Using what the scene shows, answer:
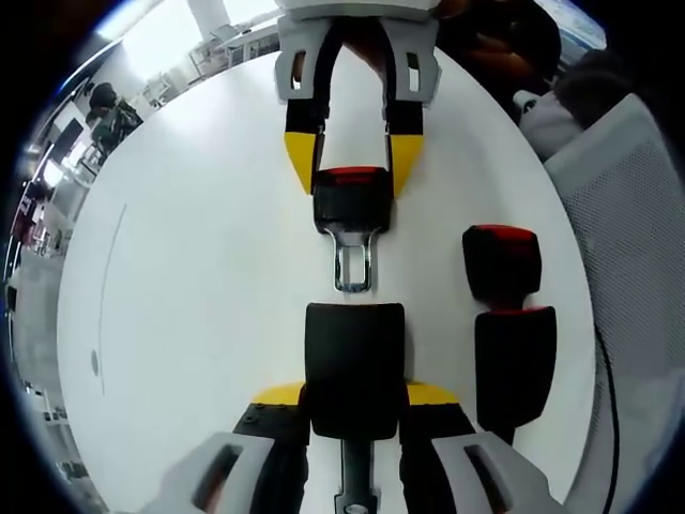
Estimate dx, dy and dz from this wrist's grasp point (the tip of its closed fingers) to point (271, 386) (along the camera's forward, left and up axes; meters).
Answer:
(0.010, 0.056, -0.014)

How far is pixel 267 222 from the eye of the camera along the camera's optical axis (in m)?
0.159

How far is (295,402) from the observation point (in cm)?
8.0

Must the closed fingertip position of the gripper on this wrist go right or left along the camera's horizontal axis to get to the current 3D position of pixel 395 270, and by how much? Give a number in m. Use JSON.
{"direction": "right", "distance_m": 0.023}

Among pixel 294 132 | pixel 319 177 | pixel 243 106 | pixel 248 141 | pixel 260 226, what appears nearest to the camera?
pixel 294 132

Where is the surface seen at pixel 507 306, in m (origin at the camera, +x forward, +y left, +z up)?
(0.116, -0.095, -0.021)

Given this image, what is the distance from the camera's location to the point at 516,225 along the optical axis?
0.144 meters

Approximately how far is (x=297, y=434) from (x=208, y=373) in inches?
4.44

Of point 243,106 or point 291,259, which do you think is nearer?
point 291,259

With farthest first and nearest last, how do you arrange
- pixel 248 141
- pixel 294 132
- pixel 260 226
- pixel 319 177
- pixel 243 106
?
pixel 243 106
pixel 248 141
pixel 260 226
pixel 319 177
pixel 294 132

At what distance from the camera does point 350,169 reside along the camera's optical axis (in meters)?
0.137

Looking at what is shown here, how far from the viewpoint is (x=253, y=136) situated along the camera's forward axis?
19.5cm

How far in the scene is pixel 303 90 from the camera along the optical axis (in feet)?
0.329

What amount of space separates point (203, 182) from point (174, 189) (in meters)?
0.052

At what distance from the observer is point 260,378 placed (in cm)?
12.7

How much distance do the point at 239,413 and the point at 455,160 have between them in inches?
10.27

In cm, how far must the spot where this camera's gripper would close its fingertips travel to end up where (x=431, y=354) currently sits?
4.5

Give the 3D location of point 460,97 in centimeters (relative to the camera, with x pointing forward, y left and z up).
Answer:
(19.9, -13.5, 21.9)

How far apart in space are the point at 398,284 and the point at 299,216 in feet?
0.278

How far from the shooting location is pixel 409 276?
0.458 ft

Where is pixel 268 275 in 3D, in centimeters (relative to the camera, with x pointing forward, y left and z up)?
(14.7, 5.8, -0.2)

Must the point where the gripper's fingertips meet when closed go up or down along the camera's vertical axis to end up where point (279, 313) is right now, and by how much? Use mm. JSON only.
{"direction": "up", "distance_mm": 32}

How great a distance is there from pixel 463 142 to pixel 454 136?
0.038 ft

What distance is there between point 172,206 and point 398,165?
8.99 inches

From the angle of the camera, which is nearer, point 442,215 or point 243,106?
point 442,215

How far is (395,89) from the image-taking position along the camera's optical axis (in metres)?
0.100
